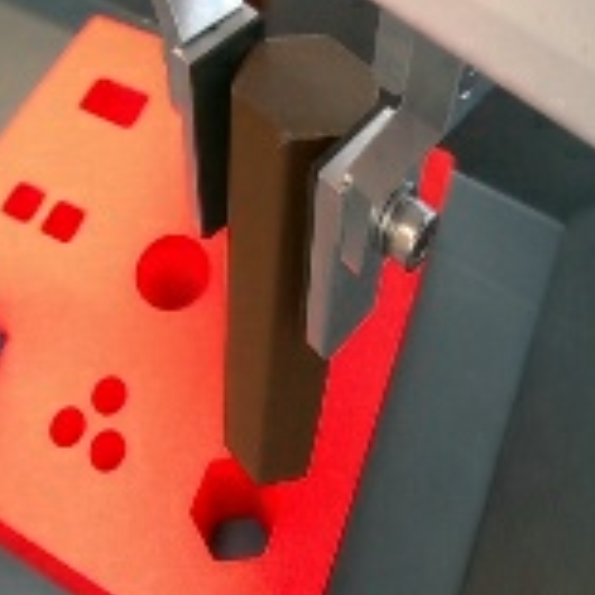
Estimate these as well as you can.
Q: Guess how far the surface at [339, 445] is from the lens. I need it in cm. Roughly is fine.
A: 25 cm
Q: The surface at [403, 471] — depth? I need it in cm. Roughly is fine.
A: 30 cm
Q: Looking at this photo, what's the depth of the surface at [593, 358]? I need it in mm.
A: 298 mm
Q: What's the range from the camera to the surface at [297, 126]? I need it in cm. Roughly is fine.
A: 13 cm
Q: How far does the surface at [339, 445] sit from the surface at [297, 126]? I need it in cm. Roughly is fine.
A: 14 cm
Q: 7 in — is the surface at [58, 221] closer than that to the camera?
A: Nope
